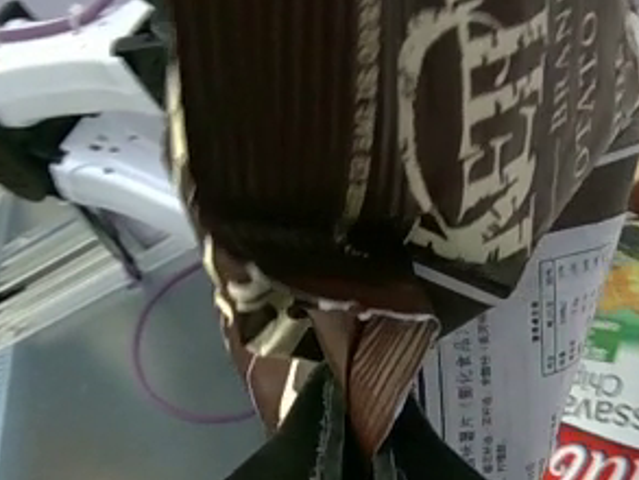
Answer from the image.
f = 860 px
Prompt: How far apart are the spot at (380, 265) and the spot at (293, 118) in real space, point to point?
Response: 23 mm

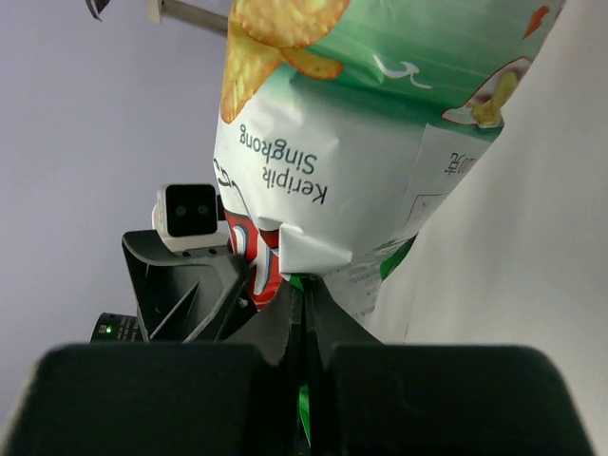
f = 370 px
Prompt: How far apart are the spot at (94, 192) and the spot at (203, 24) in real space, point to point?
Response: 321 mm

